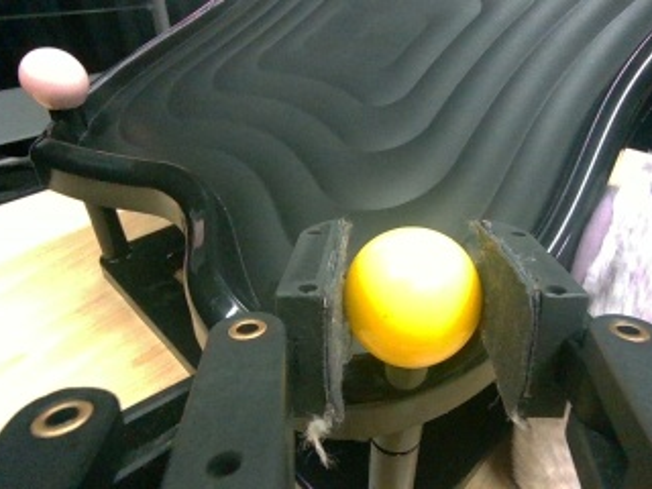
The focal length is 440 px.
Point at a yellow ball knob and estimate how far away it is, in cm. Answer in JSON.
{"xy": [412, 296], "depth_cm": 7.9}
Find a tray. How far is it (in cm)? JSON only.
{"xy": [388, 113], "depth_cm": 19.5}
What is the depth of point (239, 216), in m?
0.174
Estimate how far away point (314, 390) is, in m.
0.074
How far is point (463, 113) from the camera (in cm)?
18.6
